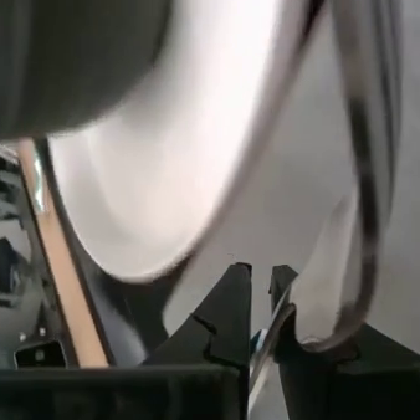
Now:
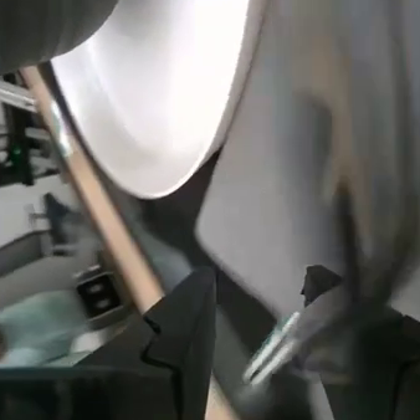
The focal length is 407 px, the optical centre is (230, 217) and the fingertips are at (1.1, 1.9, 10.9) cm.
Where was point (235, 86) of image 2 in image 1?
[225, 190]
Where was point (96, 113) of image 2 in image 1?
[80, 181]
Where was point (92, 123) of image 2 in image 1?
[74, 189]
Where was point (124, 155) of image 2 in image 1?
[101, 229]
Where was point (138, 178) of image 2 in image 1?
[109, 254]
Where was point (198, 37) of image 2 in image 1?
[197, 147]
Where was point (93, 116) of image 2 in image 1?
[77, 182]
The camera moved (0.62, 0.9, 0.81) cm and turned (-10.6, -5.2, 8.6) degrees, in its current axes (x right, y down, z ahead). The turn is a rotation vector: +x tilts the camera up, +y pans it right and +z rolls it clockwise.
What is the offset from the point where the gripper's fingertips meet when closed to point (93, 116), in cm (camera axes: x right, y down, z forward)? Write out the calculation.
Match in image 1: (77, 182)
Lens distortion: small, but the parallax is too slight for a reliable depth
Depth ≈ 27.6 cm
Right of the camera = (x - centre x) × depth / focal length = (93 - 230) × 27.6 / 407 = -9.3 cm
Down from the camera = (y - centre y) × depth / focal length = (116 - 217) × 27.6 / 407 = -6.8 cm
From the fingertips = (right, down, depth) - fingertips = (-9.3, -6.8, 27.6) - (1.1, 1.9, 10.9) = (-10.4, -8.7, 16.7) cm
Would the fingertips close on that exact spot? no
